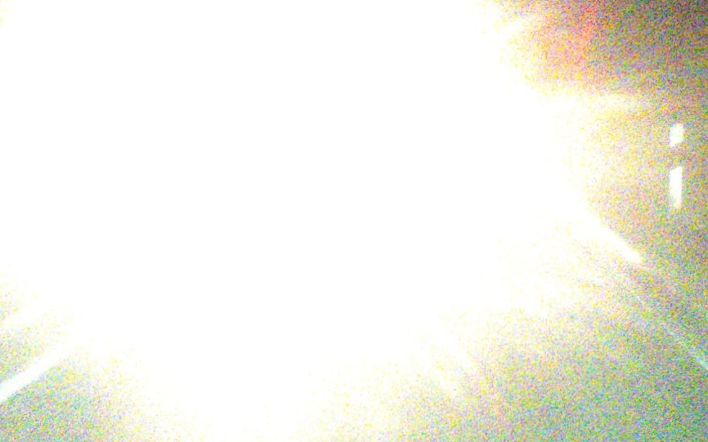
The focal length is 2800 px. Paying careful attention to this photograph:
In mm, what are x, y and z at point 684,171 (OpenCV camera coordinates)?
(3344, -503, 28304)

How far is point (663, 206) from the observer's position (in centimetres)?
2817

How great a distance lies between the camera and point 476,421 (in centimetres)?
1244

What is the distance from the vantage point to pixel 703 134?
91.7ft

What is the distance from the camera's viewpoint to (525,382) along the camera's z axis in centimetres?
1387

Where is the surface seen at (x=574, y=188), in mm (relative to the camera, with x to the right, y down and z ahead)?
(2646, -385, 33584)

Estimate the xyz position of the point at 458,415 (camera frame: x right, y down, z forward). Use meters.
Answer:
(0.47, 0.87, 12.56)

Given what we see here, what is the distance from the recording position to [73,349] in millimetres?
15955

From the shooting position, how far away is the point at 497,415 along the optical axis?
41.8 ft

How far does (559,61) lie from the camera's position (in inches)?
1329

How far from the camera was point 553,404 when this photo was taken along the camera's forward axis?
43.9 ft

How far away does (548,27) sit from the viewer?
33587 millimetres
